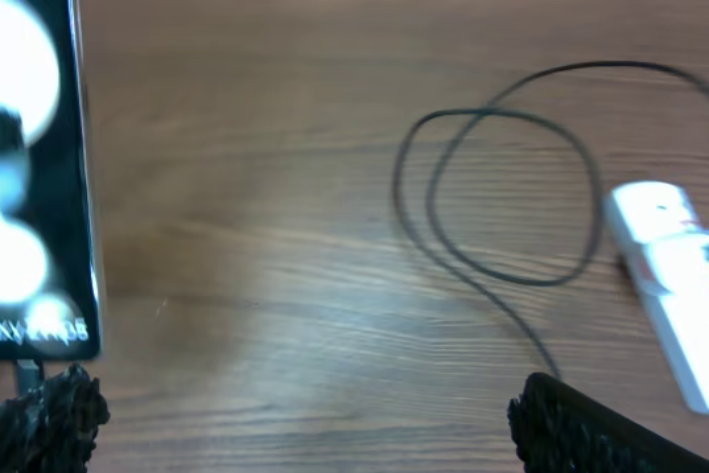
Q1. In the picture, if the power strip at (x=666, y=243) slid a little to the right, would the sideways gap between the power strip at (x=666, y=243) and the phone at (x=5, y=204) widen?
A1. Yes.

Q2. Where should a highlight box go to cover the power strip at (x=666, y=243), right or left?
A2. Right.

Q3. Does the power strip at (x=666, y=243) fall short of being as close to the camera as the phone at (x=5, y=204)?
A3. Yes.

Q4. Would a student be correct in claiming the camera is closer to the phone at (x=5, y=204) than to the power strip at (x=666, y=243)?
A4. Yes.

